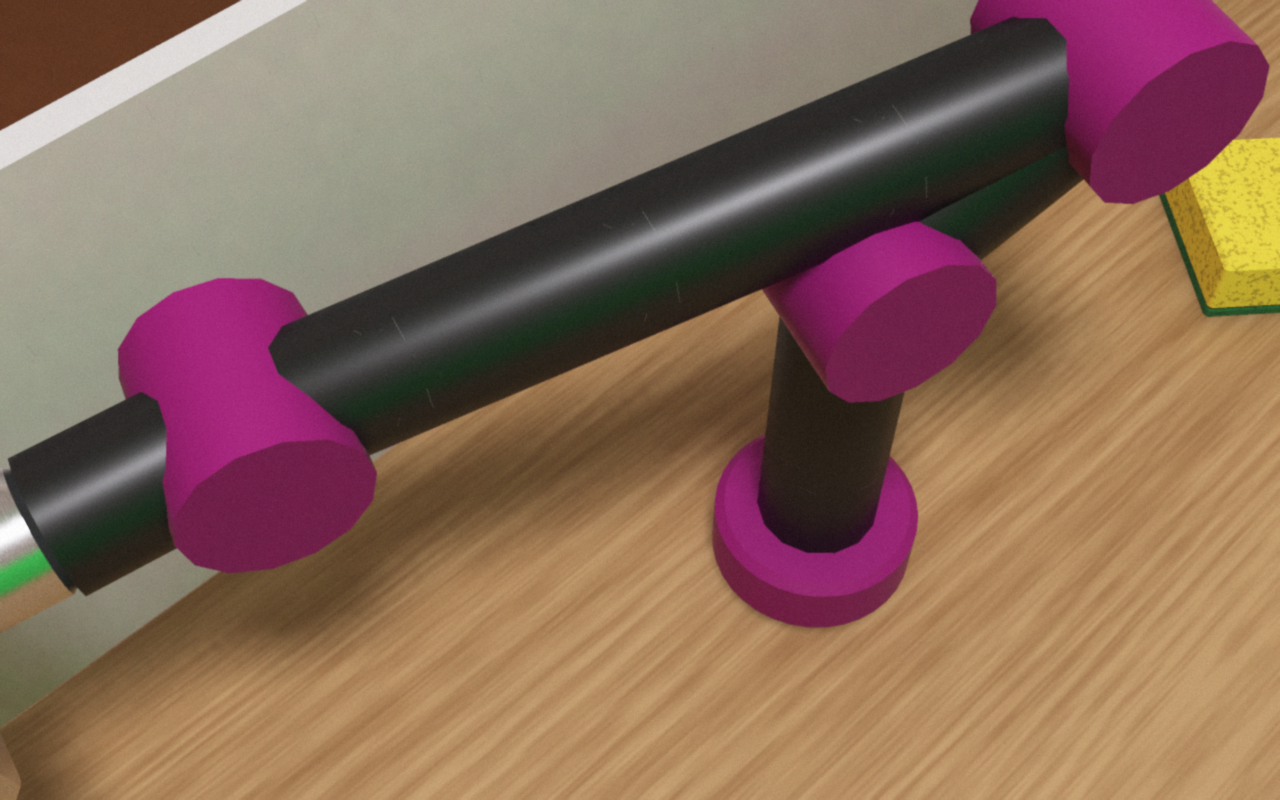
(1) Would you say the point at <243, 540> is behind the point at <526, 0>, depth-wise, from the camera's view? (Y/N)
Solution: N
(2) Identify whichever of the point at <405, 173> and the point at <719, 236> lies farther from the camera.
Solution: Looks like the point at <405, 173>.
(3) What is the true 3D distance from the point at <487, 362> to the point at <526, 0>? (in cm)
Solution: That's roughly 37.2 centimeters.
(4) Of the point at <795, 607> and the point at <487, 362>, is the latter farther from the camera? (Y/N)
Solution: N
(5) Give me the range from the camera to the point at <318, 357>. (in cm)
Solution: 50.5 centimeters or so.
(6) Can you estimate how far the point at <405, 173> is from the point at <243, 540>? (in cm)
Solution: Around 36.4 centimeters.
